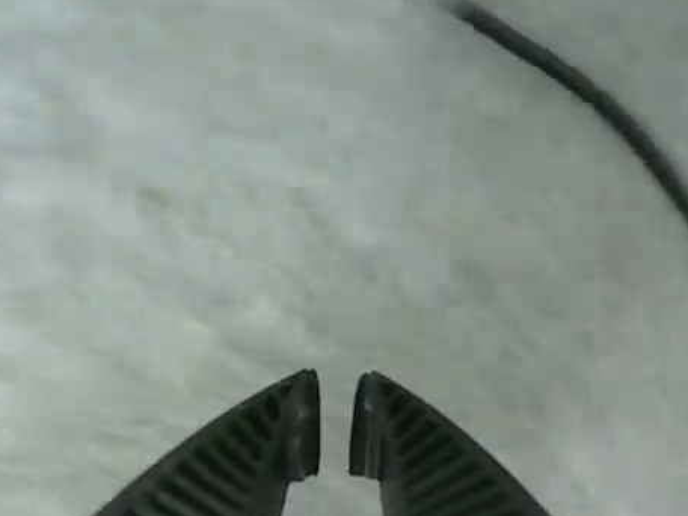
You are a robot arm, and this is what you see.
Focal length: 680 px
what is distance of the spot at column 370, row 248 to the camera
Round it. Approximately 18 cm.
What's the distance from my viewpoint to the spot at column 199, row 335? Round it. Its depth is about 19 cm.
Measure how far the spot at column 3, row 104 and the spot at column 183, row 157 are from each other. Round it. Estimated: 4 cm.
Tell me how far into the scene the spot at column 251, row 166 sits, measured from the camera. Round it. I'd estimate 17 cm.
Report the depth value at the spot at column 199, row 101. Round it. Around 17 cm.
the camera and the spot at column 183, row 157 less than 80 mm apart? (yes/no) No
